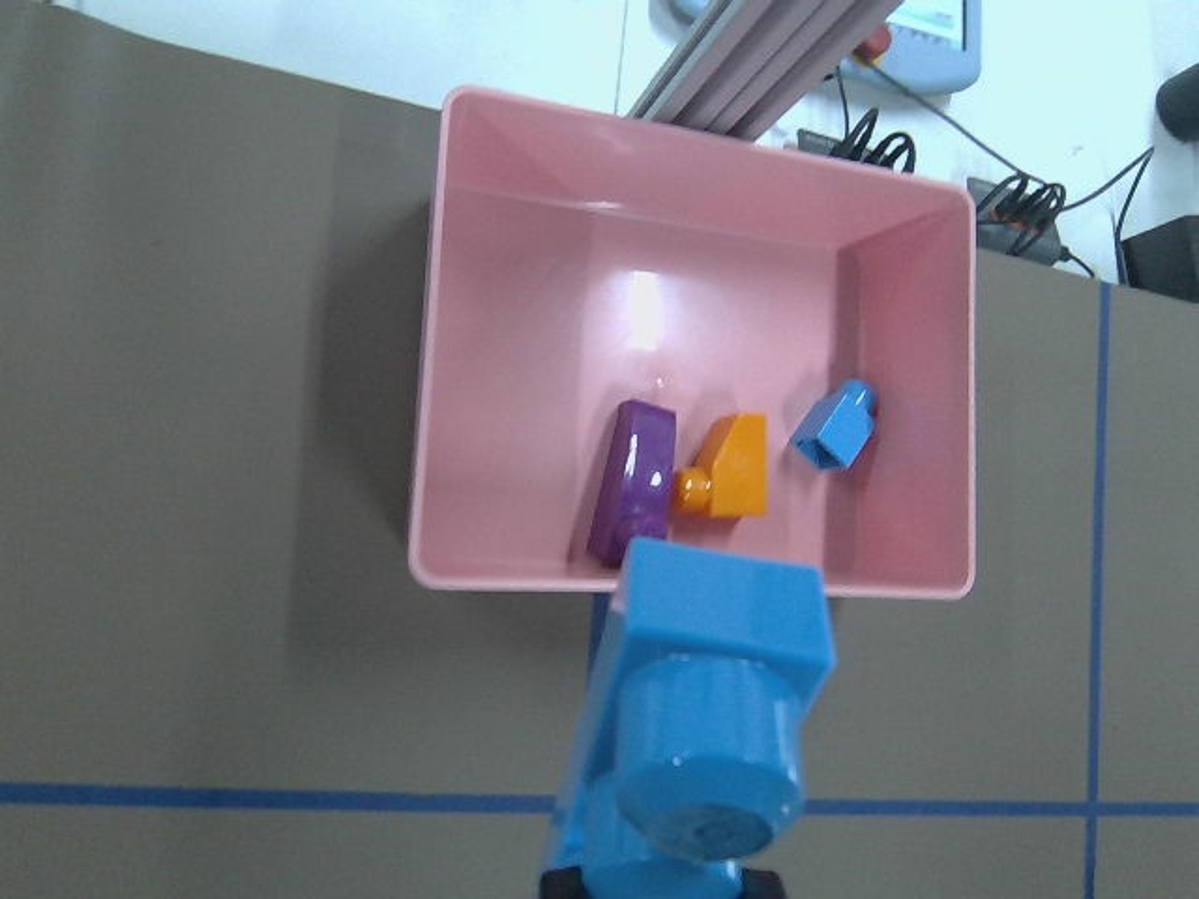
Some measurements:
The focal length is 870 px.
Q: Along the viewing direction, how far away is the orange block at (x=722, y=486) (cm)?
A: Approximately 53.9 cm.
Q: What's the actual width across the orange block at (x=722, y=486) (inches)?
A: Approximately 1.8 in.
